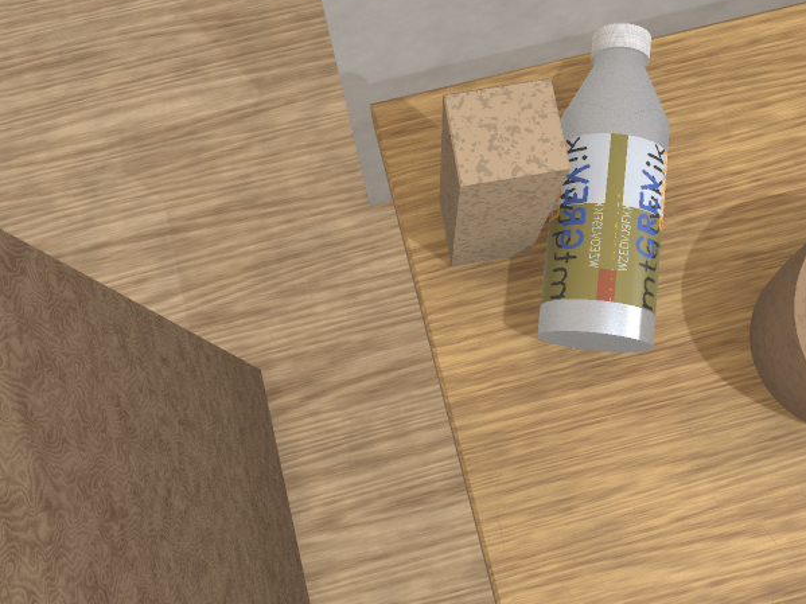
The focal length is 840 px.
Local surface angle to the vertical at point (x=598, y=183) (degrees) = 70
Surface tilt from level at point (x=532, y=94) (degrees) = 0
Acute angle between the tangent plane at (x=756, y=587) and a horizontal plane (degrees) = 0
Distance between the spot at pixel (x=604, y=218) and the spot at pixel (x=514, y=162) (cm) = 9
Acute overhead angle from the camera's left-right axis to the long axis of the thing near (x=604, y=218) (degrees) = 82
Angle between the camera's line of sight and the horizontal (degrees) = 79
